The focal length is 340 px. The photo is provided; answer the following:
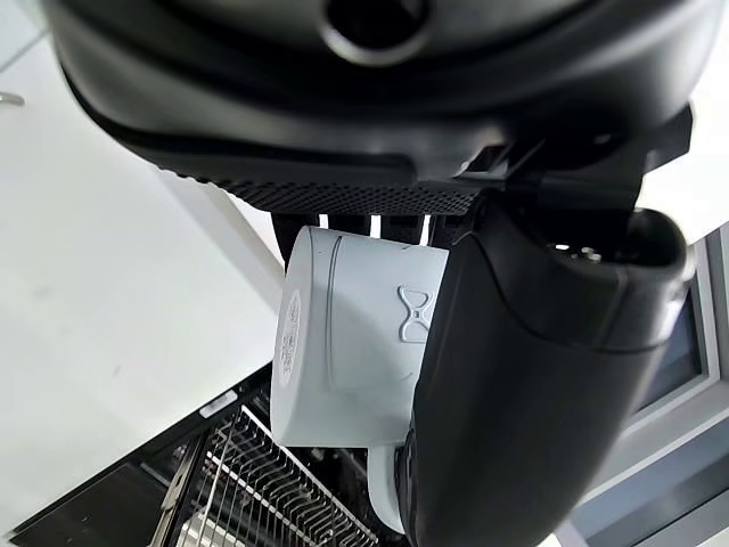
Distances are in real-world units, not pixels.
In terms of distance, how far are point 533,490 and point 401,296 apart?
55 millimetres

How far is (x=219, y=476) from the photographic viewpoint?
0.547 m

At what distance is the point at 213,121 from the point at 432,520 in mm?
91

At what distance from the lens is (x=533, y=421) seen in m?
0.061

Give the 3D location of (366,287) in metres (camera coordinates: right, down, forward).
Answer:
(-0.004, 0.000, 0.099)

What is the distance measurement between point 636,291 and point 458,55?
0.040 metres

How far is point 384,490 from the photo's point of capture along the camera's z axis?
10.2cm

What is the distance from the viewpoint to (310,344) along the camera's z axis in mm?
93

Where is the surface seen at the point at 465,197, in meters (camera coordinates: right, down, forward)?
(0.020, -0.021, 0.081)

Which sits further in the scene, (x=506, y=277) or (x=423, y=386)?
(x=423, y=386)

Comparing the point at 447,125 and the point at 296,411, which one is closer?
the point at 447,125

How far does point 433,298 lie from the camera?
0.329ft

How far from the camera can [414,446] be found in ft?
0.280

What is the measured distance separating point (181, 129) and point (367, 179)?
0.029 meters

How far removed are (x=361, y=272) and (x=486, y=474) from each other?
0.058 meters

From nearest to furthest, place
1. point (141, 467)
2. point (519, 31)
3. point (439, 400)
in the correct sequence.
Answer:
point (519, 31) < point (439, 400) < point (141, 467)

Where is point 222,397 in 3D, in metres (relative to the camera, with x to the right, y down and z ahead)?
(-0.227, 0.158, 0.501)

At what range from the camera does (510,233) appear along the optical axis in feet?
0.184

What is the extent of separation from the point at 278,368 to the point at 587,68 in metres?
0.108

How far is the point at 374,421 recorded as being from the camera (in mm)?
98

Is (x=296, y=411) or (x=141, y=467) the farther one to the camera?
(x=141, y=467)

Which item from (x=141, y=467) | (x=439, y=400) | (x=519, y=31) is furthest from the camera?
(x=141, y=467)

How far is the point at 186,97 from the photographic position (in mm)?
47
